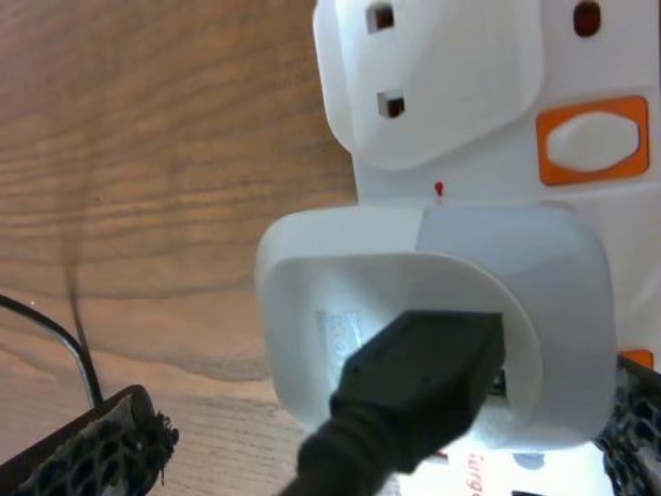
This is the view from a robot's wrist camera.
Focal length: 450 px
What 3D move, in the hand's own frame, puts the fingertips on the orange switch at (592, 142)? In the end effector's own frame, reaching the orange switch at (592, 142) takes a move of 0.047 meters right, 0.053 meters up and 0.019 meters forward.
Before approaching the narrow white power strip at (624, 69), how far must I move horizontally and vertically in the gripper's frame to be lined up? The gripper should go 0.052 meters right and 0.066 meters up.
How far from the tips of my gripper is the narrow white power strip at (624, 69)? Close to 0.087 meters.
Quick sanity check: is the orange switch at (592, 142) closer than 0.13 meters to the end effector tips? Yes
